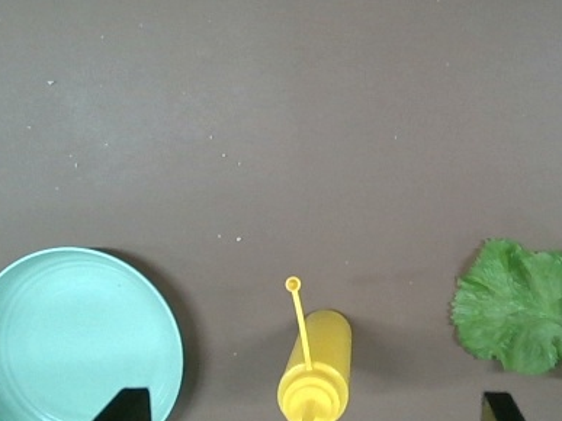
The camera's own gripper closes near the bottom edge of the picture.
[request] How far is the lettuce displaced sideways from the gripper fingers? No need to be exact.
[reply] Right 160 mm.
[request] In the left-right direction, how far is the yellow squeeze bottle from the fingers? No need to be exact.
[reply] Left 16 mm.
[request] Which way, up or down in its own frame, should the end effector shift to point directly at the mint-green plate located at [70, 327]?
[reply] Down.
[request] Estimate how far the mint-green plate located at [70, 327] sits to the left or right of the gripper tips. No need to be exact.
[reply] Left 255 mm.
